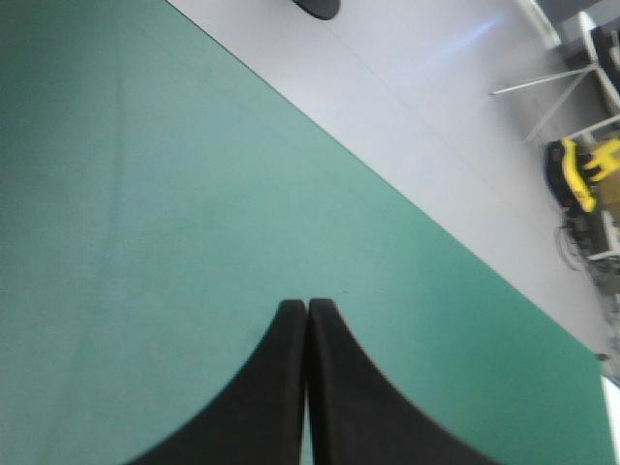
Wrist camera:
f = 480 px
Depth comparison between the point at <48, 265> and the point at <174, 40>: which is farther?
point at <174, 40>
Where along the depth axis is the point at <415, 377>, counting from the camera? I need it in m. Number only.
0.499
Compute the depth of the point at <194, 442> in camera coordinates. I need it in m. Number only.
0.062
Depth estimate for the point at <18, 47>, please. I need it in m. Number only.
0.309
